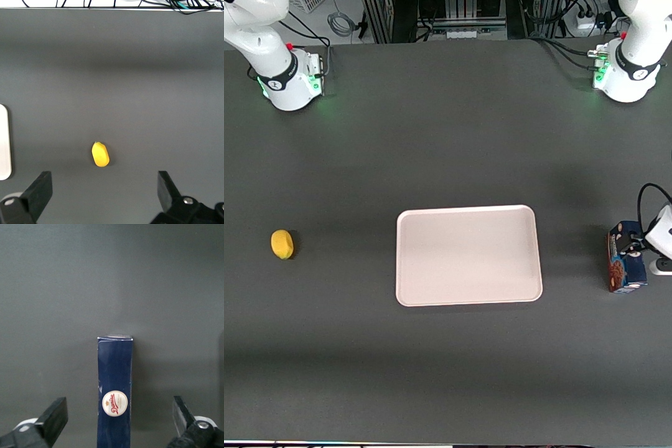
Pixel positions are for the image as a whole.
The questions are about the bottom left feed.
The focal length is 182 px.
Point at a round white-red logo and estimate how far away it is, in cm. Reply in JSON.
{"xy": [115, 402], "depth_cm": 21.3}
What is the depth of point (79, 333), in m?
0.33
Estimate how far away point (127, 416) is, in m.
0.21
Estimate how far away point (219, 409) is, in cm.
34.3
